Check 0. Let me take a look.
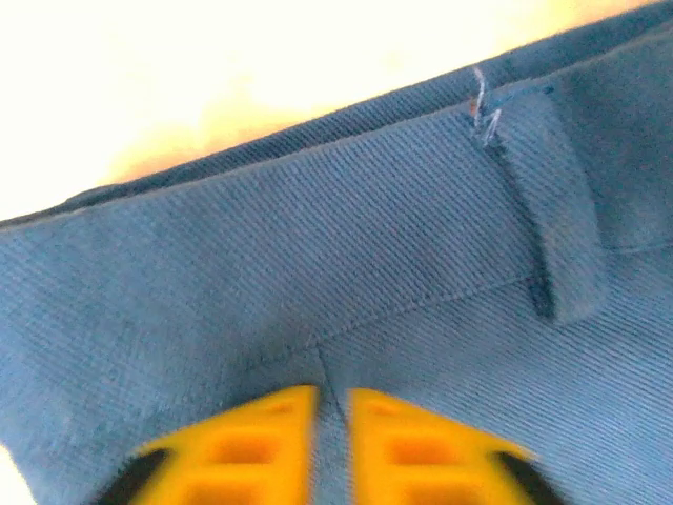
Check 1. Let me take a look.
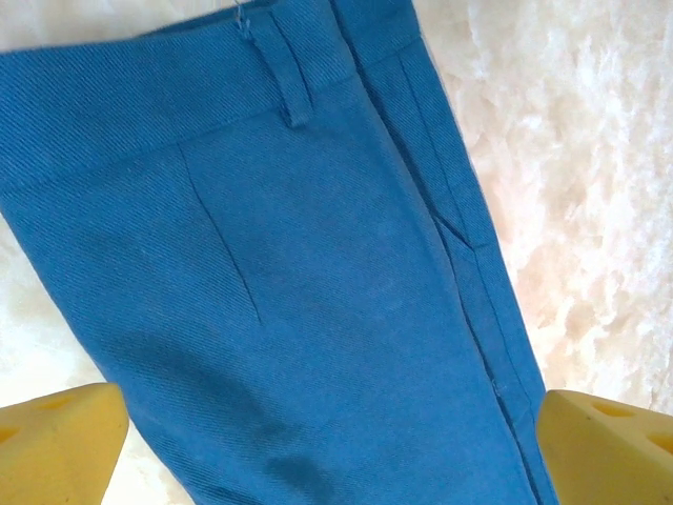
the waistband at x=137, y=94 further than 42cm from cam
No
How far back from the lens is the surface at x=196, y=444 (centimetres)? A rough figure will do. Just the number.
21
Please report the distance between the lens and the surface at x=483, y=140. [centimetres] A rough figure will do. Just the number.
26
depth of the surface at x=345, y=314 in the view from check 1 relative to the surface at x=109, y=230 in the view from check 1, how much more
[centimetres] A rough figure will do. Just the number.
6
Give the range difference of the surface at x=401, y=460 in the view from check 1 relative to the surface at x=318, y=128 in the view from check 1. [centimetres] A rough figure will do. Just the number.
6
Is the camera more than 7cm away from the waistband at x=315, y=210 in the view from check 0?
Yes
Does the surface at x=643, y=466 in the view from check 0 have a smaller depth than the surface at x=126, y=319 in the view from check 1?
Yes
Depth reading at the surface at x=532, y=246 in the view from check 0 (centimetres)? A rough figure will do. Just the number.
9
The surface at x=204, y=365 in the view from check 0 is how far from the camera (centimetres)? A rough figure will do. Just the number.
9
